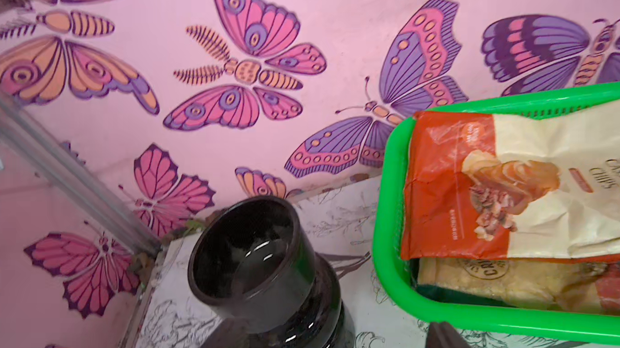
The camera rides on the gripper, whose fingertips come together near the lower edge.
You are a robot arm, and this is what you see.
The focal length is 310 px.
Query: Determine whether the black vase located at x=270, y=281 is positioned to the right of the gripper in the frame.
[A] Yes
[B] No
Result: B
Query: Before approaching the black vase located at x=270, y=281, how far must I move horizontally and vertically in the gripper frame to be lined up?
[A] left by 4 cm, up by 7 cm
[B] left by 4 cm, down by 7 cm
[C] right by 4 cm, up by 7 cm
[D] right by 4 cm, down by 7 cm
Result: B
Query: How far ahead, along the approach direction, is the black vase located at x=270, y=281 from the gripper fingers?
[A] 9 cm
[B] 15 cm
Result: A
